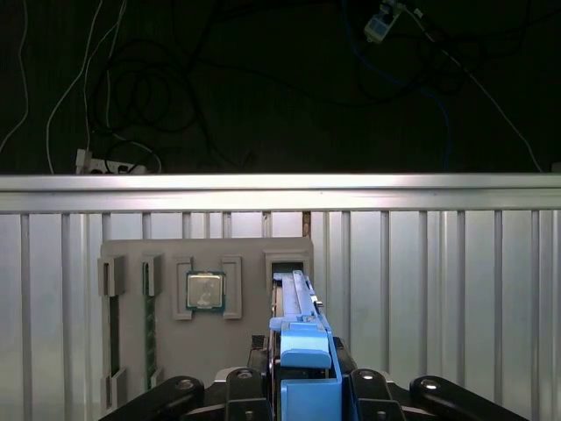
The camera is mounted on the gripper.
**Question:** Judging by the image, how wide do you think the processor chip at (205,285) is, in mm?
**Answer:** 34 mm

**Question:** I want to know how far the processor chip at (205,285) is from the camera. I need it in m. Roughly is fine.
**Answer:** 0.32 m

